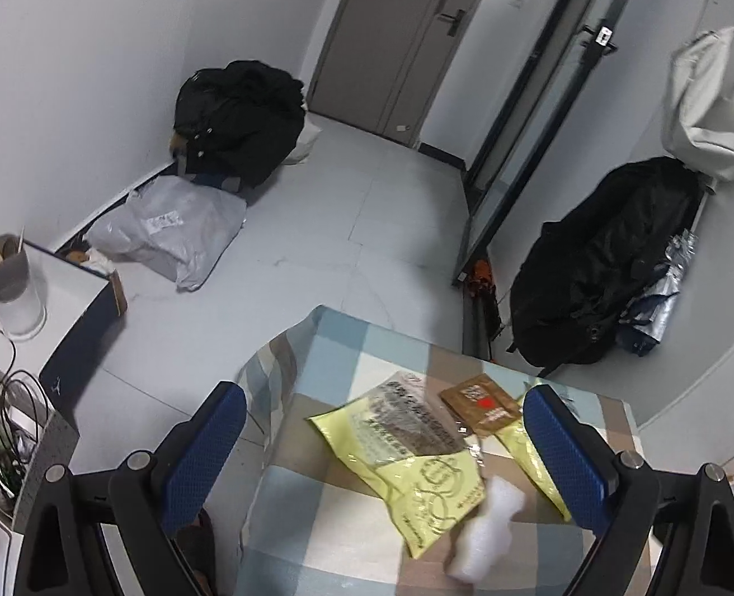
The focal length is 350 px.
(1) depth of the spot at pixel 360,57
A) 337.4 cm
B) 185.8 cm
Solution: B
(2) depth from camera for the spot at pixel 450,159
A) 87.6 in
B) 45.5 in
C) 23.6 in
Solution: A
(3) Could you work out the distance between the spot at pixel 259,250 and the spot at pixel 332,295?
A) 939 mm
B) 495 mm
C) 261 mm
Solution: C
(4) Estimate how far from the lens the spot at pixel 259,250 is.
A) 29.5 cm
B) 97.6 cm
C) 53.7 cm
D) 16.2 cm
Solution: B
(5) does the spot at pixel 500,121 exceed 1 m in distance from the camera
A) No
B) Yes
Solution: B
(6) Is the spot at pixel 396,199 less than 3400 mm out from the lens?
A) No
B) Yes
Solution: B
